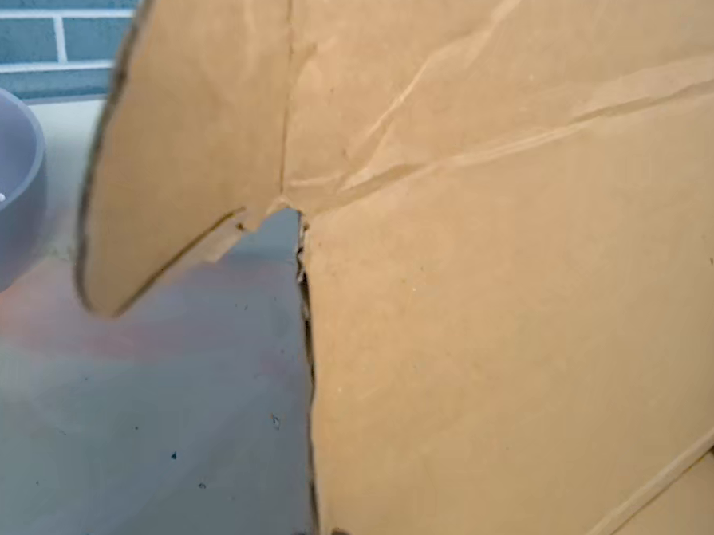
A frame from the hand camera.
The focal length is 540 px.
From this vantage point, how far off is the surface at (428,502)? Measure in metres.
0.142
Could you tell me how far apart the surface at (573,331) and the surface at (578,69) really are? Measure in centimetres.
7.4
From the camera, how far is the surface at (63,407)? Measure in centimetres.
25.8
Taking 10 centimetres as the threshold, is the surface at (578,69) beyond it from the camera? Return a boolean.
True
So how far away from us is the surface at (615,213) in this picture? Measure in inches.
6.1
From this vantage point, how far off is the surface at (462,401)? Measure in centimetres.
13.8
